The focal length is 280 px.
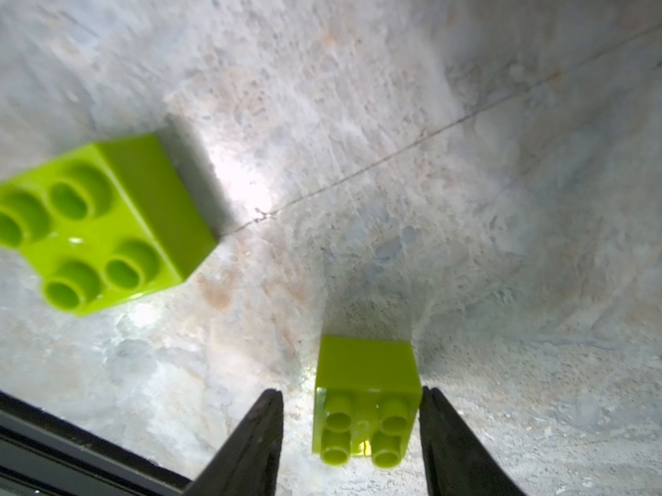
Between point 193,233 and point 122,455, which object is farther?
point 122,455

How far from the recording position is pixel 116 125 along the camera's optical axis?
7.3 centimetres

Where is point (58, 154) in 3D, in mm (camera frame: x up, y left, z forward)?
(23, 71, 77)

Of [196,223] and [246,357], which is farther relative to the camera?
[246,357]

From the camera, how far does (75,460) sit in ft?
0.440

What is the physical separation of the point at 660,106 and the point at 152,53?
0.124 m

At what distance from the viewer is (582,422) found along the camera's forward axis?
0.116 meters

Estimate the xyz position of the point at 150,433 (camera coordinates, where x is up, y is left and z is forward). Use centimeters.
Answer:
(-7.4, 7.7, 12.5)

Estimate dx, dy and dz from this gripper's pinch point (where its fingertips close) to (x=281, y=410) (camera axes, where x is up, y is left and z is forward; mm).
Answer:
(-5, 24, 7)

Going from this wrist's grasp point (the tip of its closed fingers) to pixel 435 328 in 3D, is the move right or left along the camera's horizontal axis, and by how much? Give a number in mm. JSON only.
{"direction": "right", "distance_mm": 30}

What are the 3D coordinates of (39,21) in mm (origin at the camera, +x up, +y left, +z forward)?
(46, 64, 65)

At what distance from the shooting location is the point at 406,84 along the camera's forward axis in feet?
0.216

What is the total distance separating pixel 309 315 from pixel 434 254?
45 millimetres

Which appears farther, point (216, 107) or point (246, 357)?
point (246, 357)

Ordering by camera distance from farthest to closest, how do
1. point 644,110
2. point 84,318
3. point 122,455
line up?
point 122,455 → point 84,318 → point 644,110

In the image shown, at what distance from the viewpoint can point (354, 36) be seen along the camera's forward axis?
0.205ft

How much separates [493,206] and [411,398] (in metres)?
0.059

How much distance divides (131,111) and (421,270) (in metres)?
0.088

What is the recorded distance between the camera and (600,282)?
8.6 cm

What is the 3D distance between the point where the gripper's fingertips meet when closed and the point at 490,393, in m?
0.060

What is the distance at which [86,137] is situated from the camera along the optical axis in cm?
7.5

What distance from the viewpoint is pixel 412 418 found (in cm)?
8.7

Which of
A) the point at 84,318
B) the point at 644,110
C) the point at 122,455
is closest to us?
the point at 644,110

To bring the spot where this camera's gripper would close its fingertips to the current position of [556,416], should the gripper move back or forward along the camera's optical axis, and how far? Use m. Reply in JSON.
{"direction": "forward", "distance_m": 0.019}

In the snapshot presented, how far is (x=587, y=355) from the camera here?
0.328 ft

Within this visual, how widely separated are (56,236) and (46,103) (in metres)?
0.032

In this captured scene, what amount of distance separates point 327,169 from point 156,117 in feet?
0.145
